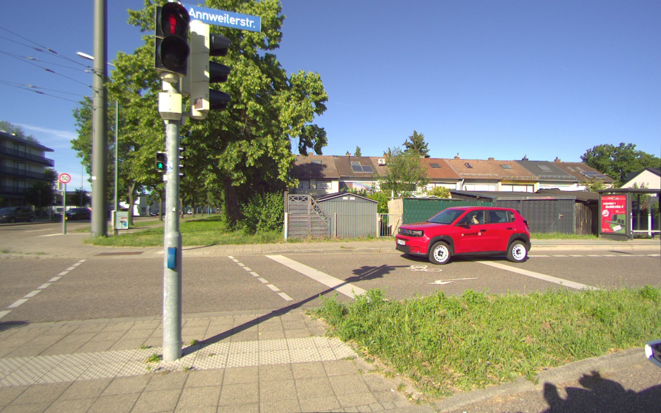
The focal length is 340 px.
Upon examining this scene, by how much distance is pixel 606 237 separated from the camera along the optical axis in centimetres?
1519

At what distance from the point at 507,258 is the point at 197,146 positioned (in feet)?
37.1

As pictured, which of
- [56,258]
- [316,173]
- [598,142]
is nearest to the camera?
[56,258]

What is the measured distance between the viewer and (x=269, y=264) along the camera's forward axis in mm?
8133

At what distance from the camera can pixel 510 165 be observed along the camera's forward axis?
43.6m

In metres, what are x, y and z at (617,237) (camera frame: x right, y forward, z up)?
(12.54, 14.98, -1.23)

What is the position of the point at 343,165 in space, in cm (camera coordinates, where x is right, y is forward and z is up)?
(127, 4015, 491)

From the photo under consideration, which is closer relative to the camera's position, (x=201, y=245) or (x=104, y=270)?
(x=104, y=270)

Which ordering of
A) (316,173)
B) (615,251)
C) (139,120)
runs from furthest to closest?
(316,173) > (139,120) > (615,251)

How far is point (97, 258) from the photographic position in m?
8.75

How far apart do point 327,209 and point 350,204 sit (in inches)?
42.8

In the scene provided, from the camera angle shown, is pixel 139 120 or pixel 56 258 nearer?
pixel 56 258

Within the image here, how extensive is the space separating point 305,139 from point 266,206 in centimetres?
455

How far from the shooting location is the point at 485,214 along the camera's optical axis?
9788mm

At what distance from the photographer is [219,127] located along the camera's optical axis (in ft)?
47.6

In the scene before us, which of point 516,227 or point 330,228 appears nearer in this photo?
point 516,227

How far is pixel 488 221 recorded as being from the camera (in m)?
9.47

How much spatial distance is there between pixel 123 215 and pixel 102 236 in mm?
4225

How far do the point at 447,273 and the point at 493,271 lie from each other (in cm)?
123

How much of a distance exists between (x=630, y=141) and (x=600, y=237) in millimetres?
79149

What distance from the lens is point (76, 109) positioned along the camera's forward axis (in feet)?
92.5

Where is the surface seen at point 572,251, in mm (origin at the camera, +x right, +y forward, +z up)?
(8080, 11451, -1371)

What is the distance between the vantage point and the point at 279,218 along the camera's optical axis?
14.6 metres
